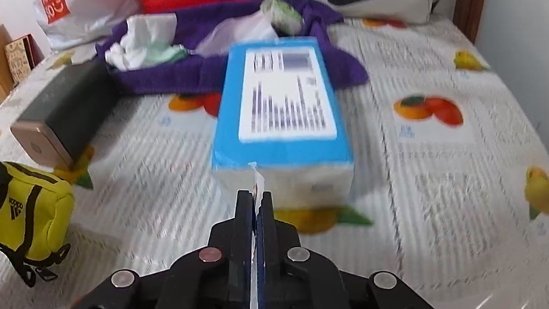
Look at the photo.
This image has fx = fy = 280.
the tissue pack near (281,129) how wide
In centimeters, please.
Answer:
Somewhere near 8.6 centimeters.
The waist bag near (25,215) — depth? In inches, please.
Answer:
The depth is 5.7 inches.
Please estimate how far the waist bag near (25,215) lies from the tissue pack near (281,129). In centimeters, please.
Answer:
19.9 centimeters or so.
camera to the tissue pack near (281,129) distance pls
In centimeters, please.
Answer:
Close to 18.1 centimeters.
